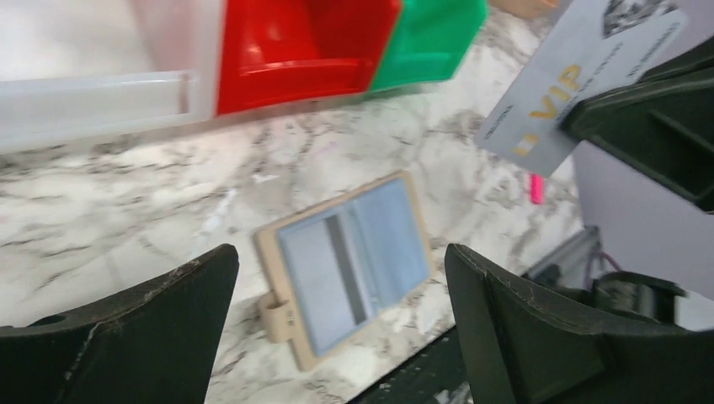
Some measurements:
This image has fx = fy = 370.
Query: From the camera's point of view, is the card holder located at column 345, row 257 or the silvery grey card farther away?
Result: the card holder
